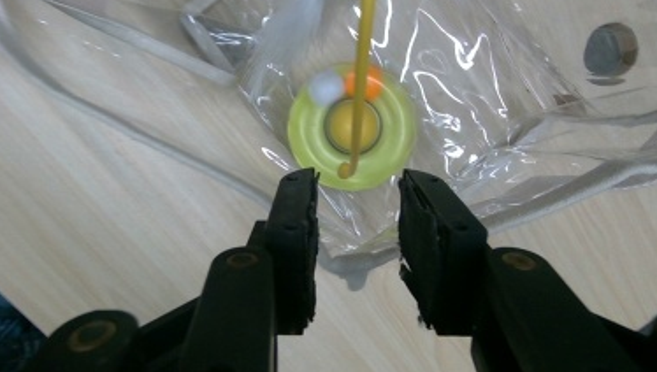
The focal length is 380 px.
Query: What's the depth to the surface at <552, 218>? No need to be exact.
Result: 34 centimeters
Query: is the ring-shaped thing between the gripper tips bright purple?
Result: No, it's yellow-green.
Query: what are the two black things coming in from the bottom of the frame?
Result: gripper fingers
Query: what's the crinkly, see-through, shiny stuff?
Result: It's clear plastic, and it looks like a bag.
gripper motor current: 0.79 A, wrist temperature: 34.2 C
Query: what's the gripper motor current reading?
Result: 0.79 A
